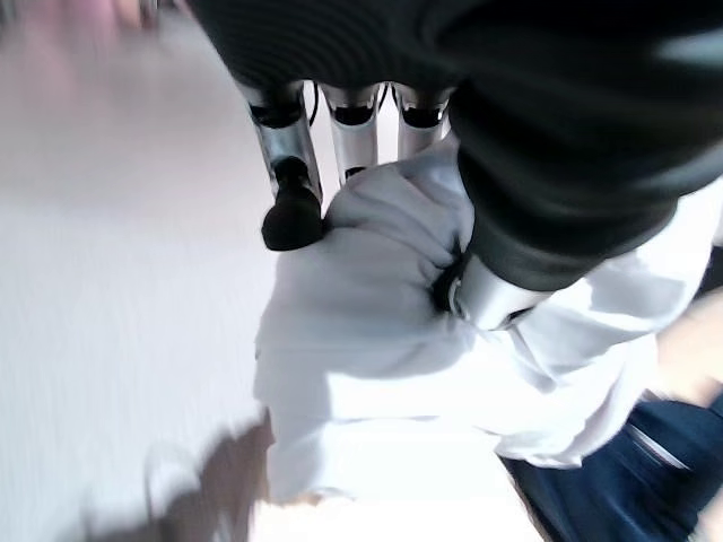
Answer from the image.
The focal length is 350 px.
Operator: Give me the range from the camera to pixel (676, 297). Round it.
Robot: 0.10 meters
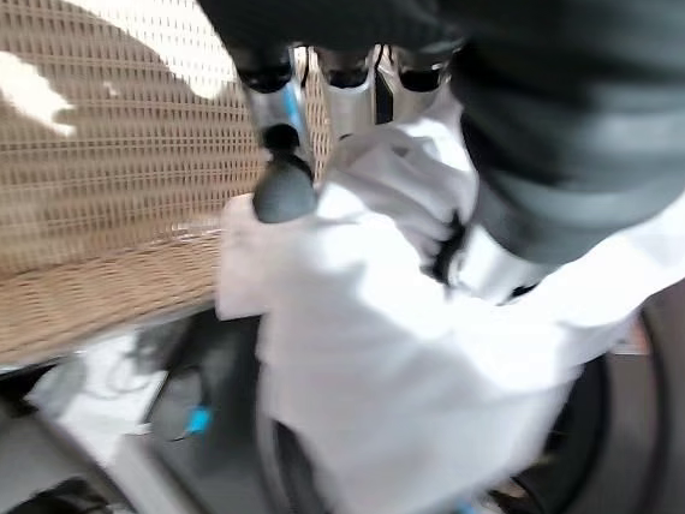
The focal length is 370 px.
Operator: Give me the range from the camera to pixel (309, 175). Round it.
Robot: 0.12 meters
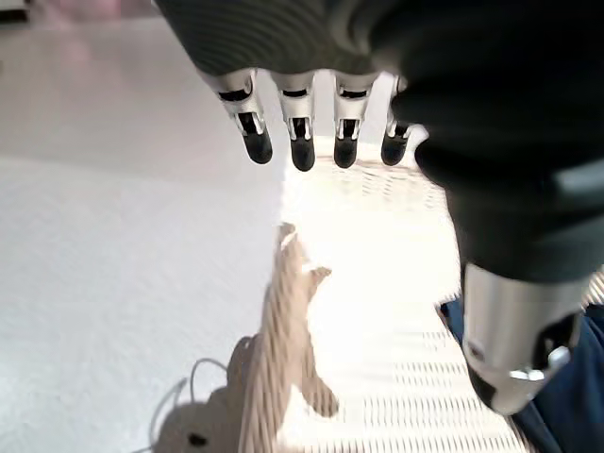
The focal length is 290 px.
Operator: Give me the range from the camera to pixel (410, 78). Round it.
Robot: 0.06 meters
